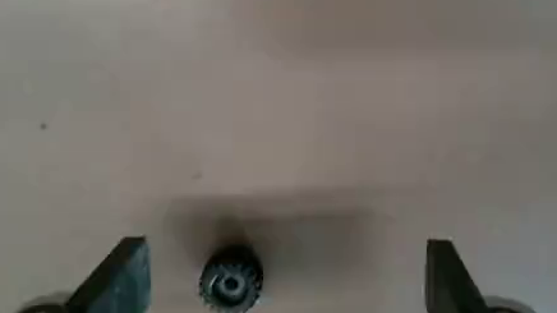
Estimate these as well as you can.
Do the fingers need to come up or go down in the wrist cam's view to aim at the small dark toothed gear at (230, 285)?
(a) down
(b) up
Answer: (a)
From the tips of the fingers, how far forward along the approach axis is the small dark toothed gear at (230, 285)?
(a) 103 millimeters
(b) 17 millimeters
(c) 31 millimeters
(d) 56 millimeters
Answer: (b)
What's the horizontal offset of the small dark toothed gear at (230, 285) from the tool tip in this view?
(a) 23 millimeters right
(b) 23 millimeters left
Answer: (b)
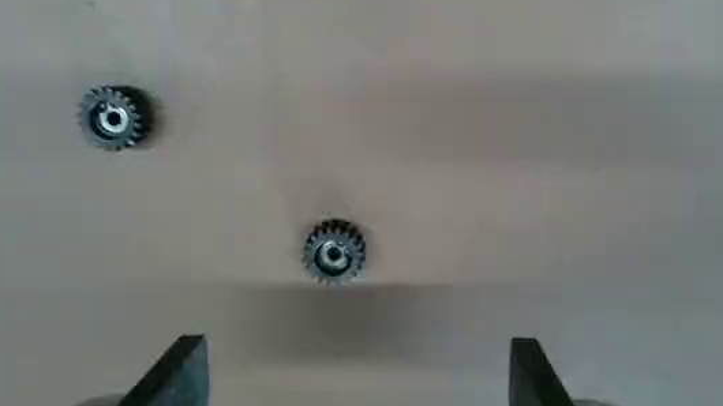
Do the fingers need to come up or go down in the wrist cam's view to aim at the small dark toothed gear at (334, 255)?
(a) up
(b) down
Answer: (a)
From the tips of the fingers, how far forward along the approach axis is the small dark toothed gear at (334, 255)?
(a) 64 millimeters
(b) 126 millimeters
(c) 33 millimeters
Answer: (c)
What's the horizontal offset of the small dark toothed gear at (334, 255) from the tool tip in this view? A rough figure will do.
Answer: 12 millimeters left
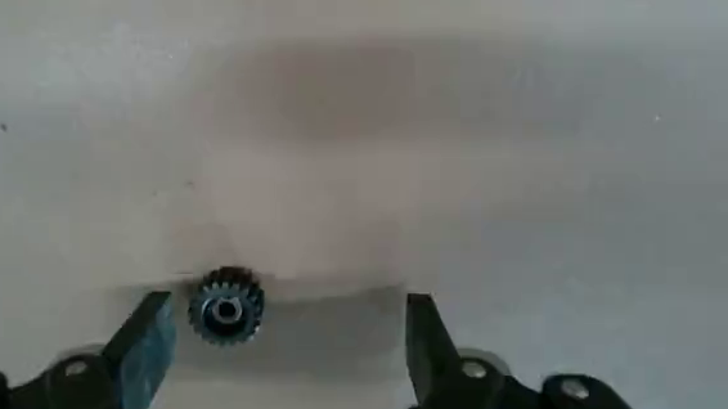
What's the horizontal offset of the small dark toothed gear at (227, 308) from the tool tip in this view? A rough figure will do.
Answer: 19 millimeters left
